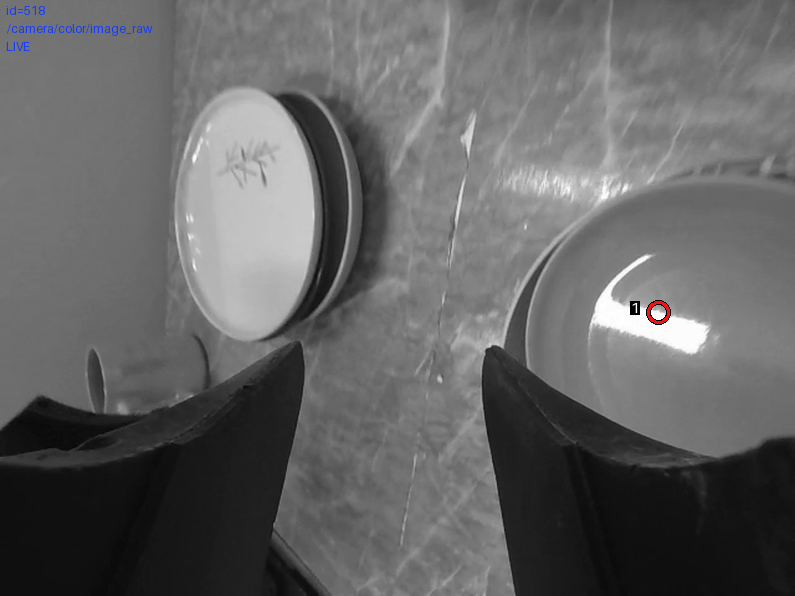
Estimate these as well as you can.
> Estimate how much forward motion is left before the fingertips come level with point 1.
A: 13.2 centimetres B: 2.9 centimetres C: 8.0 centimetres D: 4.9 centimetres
D
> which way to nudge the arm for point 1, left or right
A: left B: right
B
